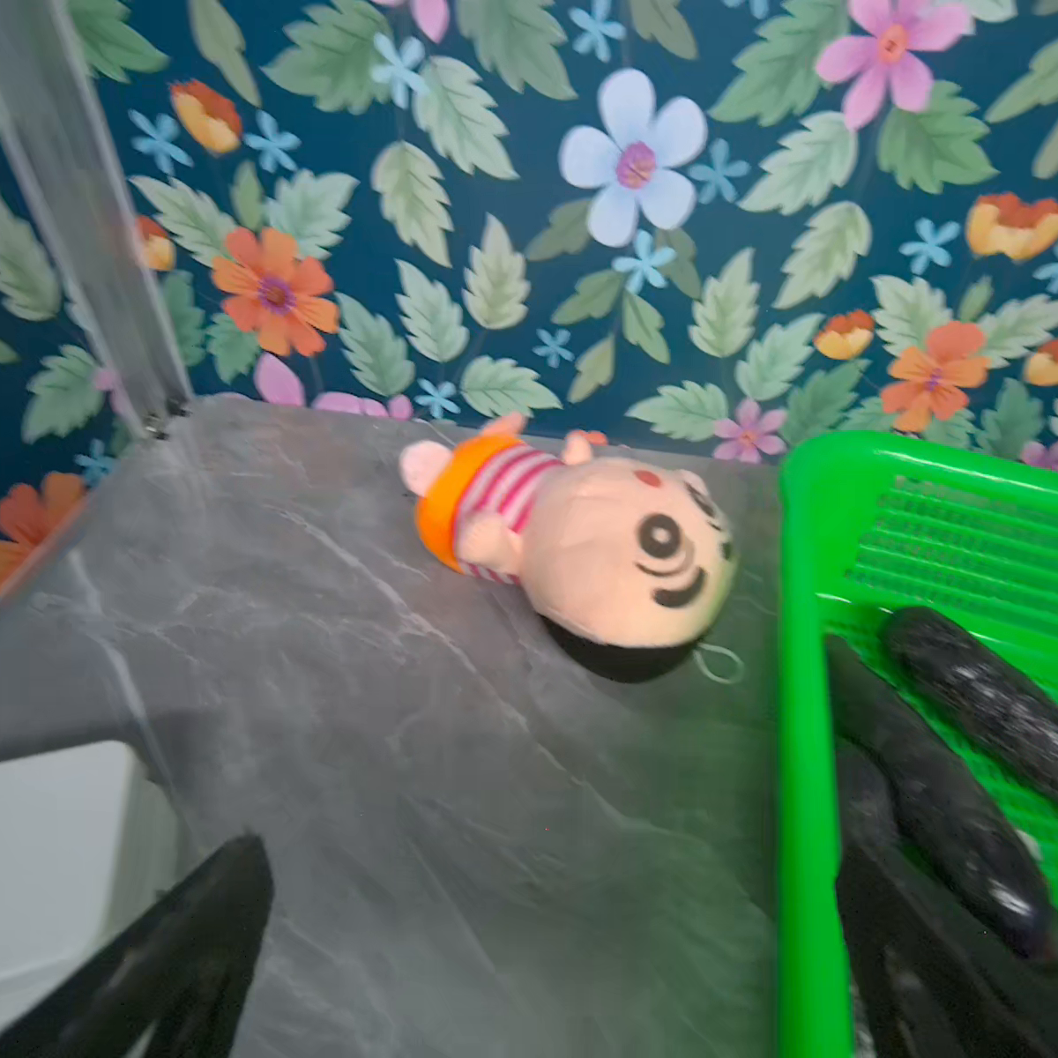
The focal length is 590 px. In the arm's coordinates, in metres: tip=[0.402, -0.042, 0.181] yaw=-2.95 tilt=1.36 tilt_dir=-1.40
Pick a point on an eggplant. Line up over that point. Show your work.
Eggplant: pixel (990, 699)
Spot straight below the gripper: below the image
Error right in the image ≈ 0.223 m
Error up in the image ≈ 0.136 m
Image right, in the arm's axes = (cos(yaw), sin(yaw)) = (cos(-2.95), sin(-2.95)) = (-0.982, -0.190)
Image up, in the arm's axes = (-sin(yaw), cos(yaw)) = (0.190, -0.982)
Move = error right × image right + error up × image up = 0.223 × (-0.982, -0.190) + 0.136 × (0.190, -0.982) = (-0.193, -0.176) m
New position = tip + move = (0.402, -0.042) + (-0.193, -0.176) = (0.209, -0.218) m
Distance to move = √((-0.193)² + (-0.176)²) = 0.261 m
Already lined up (within 0.02 m)? 0.261 ≥ 0.02, so no
